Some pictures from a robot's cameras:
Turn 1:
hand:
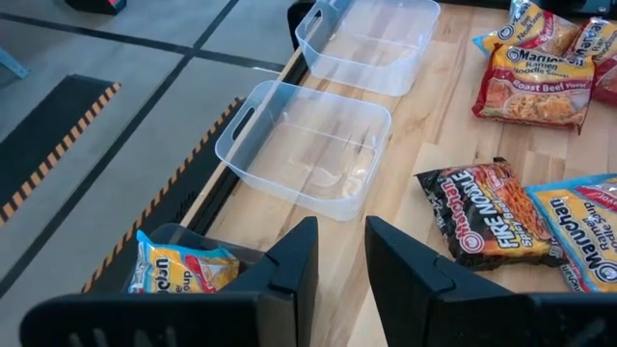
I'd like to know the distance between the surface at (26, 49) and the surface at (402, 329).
338.4 cm.
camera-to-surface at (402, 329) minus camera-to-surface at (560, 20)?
-39.9 cm.
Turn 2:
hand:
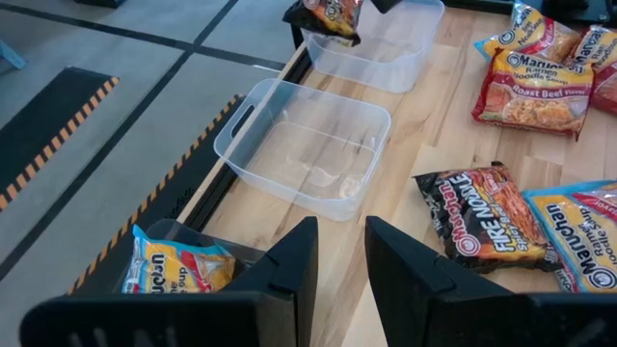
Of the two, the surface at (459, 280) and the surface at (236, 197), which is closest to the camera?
The surface at (459, 280).
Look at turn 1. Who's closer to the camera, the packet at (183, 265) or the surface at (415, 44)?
The packet at (183, 265).
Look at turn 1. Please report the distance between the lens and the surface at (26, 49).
240.2 cm.
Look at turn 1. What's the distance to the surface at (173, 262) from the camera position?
32.3 cm.
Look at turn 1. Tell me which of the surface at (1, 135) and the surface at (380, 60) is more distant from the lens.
The surface at (1, 135).
